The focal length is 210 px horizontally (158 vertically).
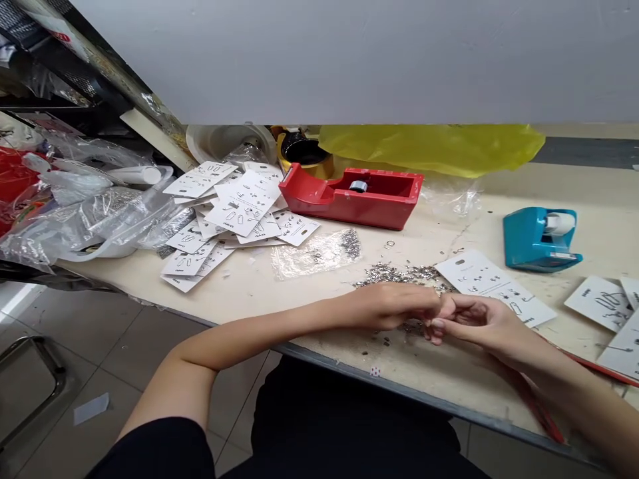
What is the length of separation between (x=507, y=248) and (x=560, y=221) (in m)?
0.071

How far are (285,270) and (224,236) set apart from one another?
0.147 meters

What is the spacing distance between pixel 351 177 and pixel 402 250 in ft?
0.569

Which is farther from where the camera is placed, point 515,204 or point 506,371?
point 515,204

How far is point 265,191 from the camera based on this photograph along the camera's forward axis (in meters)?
0.354

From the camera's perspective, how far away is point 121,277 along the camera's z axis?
38.5 cm

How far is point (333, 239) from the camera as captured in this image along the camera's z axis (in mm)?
367

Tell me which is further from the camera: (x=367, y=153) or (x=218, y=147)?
(x=218, y=147)

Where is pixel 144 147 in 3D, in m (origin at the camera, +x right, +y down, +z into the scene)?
(-0.352, -0.247, 0.411)

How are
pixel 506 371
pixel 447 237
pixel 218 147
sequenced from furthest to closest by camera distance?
pixel 218 147
pixel 447 237
pixel 506 371

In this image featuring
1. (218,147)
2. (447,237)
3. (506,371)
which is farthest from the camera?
(218,147)

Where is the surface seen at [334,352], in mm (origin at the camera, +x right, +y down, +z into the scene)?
(20, 205, 287)

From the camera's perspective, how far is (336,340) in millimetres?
292

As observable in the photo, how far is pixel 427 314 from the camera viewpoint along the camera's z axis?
0.220 m

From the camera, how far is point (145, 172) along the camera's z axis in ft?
1.231

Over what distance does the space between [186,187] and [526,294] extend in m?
0.543

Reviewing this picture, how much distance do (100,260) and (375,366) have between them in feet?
1.813

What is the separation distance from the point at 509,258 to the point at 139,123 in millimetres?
628

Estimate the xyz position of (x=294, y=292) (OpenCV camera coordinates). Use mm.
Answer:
(-40, 112, 335)

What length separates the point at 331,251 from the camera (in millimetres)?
358

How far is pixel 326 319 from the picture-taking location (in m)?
0.242

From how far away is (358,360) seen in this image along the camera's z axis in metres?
0.279

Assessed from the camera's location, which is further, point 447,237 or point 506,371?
point 447,237
